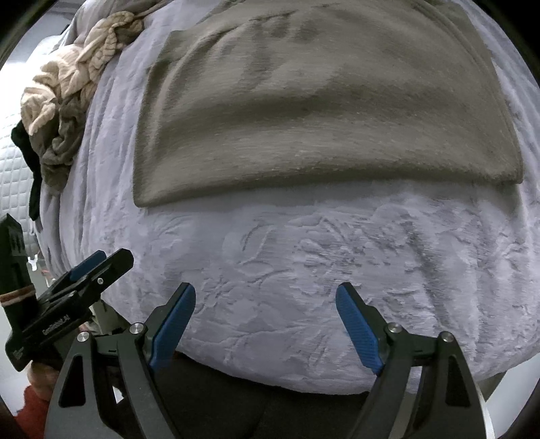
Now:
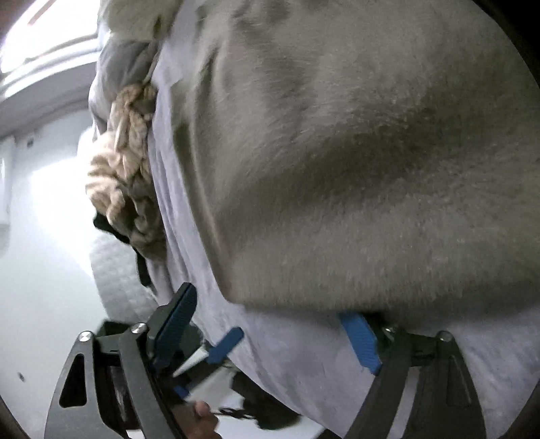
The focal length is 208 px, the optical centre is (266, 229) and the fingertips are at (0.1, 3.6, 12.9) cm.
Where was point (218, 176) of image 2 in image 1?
[181, 99]
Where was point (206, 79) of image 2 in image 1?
[211, 41]
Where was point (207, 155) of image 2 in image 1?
[181, 85]
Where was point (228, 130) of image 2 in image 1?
[208, 75]
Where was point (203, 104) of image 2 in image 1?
[199, 54]
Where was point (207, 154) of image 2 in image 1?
[182, 84]
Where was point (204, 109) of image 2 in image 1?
[199, 57]
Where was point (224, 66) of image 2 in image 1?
[229, 41]
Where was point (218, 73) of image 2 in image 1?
[222, 42]
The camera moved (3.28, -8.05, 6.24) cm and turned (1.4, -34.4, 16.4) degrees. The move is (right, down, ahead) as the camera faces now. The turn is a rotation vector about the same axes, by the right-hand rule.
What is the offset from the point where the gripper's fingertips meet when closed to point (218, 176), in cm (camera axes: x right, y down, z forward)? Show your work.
In image 1: (181, 99)
Lens distortion: too large to triangulate
Depth by eye ≈ 15.3 cm
Right of the camera ≈ -3.7 cm
Down from the camera ≈ -4.1 cm
From the fingertips = (right, down, depth) - fingertips = (-3.7, -4.1, 15.3) - (0.1, 3.6, 12.9) = (-3.8, -7.7, 2.4) cm
Between the fingers? no
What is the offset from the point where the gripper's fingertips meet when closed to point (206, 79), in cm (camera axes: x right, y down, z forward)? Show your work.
In image 1: (211, 41)
Lens distortion: too large to triangulate
Depth by eye ≈ 13.7 cm
Right of the camera ≈ -5.0 cm
Down from the camera ≈ -12.6 cm
From the fingertips = (right, down, depth) - fingertips = (-5.0, -12.6, 13.7) - (0.1, 3.6, 12.9) = (-5.1, -16.2, 0.8) cm
Between the fingers? no
